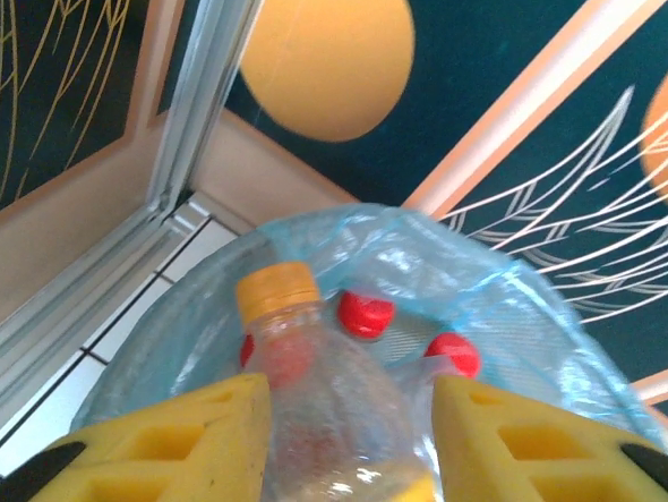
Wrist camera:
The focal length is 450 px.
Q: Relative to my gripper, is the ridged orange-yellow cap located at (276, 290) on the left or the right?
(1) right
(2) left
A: 2
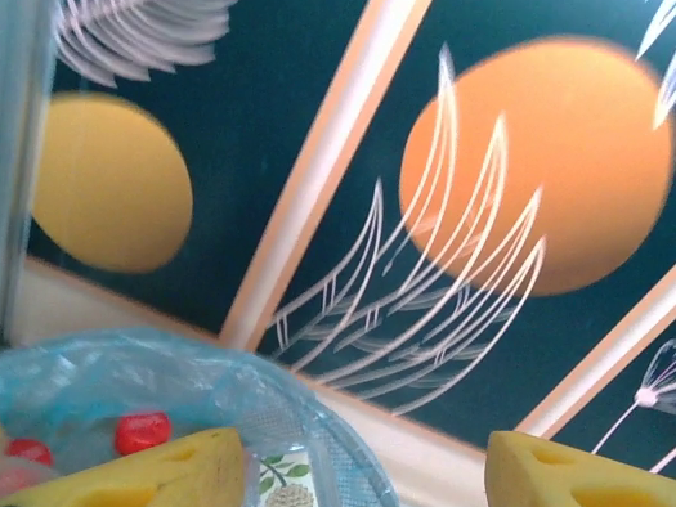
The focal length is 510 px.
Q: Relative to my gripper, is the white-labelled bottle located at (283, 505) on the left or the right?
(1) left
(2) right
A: 1
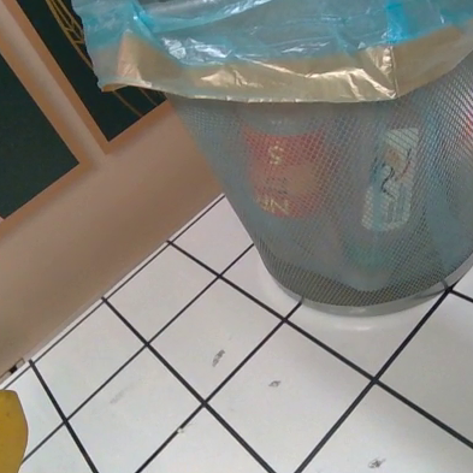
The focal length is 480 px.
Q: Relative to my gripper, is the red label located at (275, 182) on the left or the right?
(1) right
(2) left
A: 1
